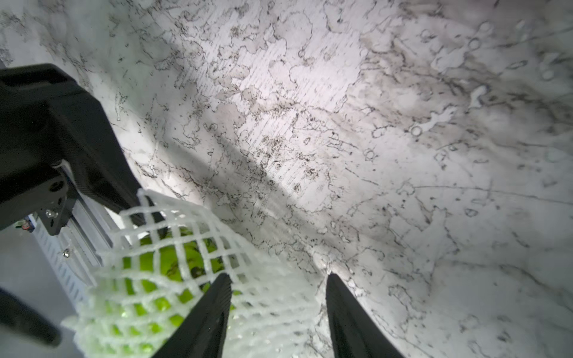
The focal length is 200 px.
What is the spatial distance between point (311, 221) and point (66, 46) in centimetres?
34.9

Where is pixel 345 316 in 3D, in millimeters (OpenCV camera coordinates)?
(24, 48, 72)

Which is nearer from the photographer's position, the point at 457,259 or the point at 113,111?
the point at 457,259

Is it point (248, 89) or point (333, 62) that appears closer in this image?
point (333, 62)

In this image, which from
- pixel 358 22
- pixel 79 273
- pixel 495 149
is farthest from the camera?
pixel 79 273

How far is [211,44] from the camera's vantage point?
0.168 meters

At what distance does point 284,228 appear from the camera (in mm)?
146

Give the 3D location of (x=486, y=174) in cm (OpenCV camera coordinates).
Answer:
(10.8, 0.0, 10.5)

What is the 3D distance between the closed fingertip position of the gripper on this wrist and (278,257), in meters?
0.054

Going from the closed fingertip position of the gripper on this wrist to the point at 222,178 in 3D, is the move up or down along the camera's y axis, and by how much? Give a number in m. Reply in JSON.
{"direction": "up", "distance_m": 0.047}

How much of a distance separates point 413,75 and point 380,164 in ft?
0.167

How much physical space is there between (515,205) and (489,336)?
65 millimetres

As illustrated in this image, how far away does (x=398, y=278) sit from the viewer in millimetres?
120

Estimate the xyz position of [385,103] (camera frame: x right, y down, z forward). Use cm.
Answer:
(6.5, -4.0, 12.1)

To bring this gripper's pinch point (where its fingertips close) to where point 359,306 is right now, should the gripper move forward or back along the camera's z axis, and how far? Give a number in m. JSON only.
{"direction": "back", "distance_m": 0.022}

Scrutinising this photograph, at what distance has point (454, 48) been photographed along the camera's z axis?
108 millimetres

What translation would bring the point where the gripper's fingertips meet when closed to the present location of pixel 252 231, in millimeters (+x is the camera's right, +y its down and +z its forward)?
(-22, -9, 61)

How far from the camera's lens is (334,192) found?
0.133 metres

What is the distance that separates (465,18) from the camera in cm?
10.6

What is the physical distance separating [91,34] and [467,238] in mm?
382

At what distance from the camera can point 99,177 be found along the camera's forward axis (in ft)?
0.384

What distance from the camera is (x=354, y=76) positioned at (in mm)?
128

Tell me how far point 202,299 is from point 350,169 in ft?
0.339

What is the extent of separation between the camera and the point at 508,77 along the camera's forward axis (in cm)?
10.0

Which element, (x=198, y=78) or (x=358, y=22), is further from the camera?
(x=198, y=78)

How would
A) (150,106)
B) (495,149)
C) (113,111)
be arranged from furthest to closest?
(113,111) → (150,106) → (495,149)

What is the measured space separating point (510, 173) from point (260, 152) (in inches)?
5.60
